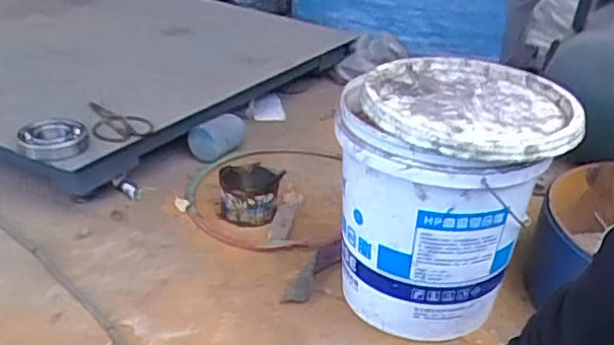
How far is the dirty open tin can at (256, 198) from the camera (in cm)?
110.2
